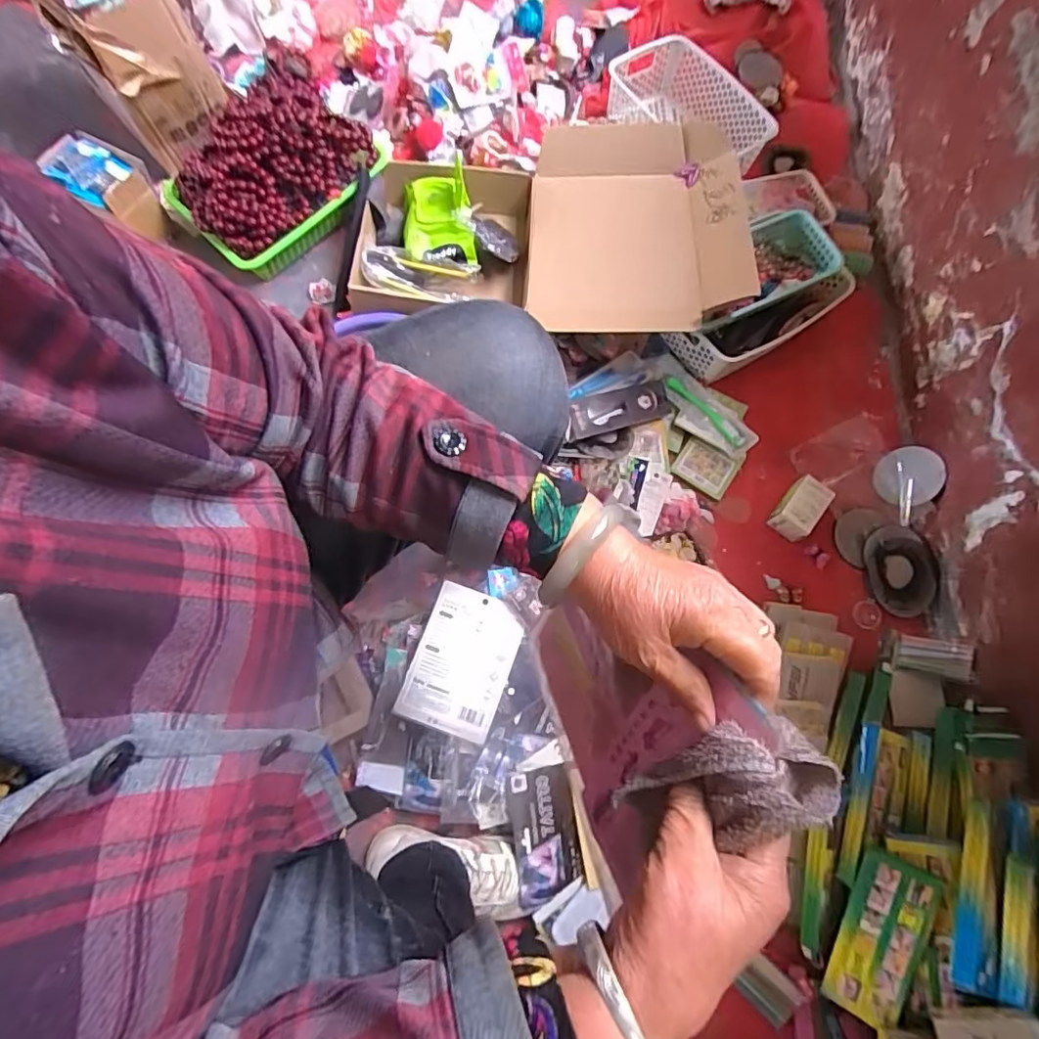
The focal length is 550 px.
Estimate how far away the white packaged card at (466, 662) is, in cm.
71.0
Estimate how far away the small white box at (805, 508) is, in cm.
83.7
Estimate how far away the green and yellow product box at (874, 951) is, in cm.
60.6
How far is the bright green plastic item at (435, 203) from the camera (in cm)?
92.2
